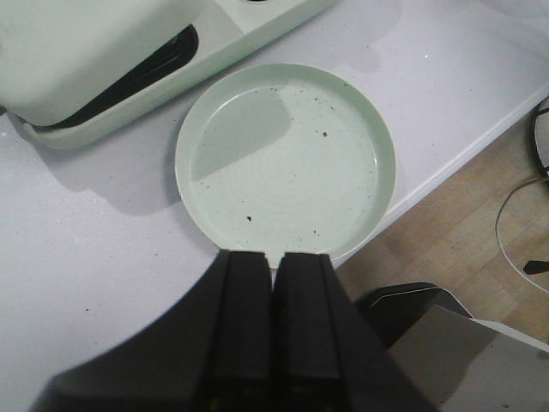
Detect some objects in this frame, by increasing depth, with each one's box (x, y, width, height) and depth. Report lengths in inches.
- light green appliance: [0, 0, 337, 148], 10.6 in
- light green plate: [175, 64, 220, 204], 14.4 in

